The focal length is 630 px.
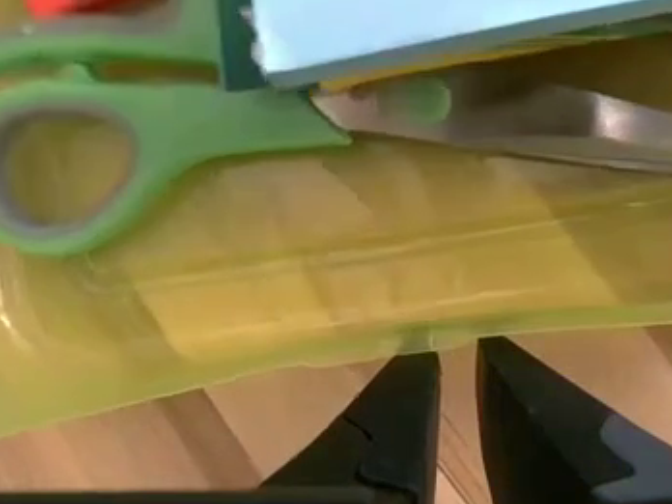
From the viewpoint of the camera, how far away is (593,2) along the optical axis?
3.30 inches

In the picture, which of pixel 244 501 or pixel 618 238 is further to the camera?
pixel 618 238

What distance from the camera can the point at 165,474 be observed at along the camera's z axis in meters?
0.16

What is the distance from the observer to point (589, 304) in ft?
0.41

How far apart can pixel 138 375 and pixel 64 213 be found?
42mm

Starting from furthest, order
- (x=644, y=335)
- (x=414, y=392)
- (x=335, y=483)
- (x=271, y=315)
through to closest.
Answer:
(x=271, y=315) → (x=644, y=335) → (x=414, y=392) → (x=335, y=483)

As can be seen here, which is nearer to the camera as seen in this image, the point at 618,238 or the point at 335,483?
the point at 335,483

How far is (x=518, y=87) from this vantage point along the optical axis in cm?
11.3

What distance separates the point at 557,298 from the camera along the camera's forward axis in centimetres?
12.7

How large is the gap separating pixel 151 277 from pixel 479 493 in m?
0.09

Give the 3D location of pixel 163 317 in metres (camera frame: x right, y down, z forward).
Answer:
(-0.040, 0.015, 0.152)

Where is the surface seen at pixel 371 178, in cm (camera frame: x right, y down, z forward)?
(0.8, -1.6, 13.6)

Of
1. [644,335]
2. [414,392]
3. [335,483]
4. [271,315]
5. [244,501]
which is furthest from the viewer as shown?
[271,315]

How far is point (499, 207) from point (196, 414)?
0.09m

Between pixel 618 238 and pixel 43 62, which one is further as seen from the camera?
pixel 43 62

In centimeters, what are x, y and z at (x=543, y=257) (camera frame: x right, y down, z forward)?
(4.4, 0.1, 12.7)

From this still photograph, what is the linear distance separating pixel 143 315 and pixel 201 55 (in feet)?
0.20

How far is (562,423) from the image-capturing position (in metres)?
0.07

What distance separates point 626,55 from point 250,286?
0.310ft

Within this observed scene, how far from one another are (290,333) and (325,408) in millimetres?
19

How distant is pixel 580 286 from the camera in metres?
0.12

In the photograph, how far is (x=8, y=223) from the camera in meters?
0.15

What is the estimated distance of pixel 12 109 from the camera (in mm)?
144
